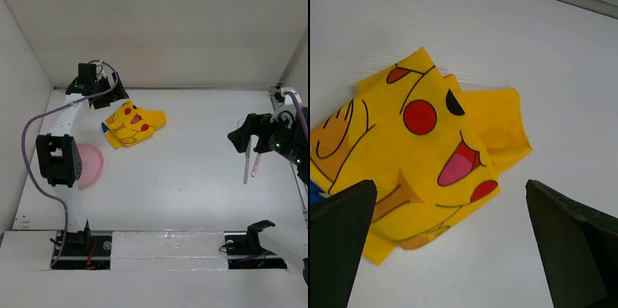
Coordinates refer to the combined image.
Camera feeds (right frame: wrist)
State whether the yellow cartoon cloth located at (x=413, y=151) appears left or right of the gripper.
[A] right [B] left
[B] left
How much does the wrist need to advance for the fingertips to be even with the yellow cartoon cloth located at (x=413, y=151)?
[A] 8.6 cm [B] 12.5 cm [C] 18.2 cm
[A] 8.6 cm
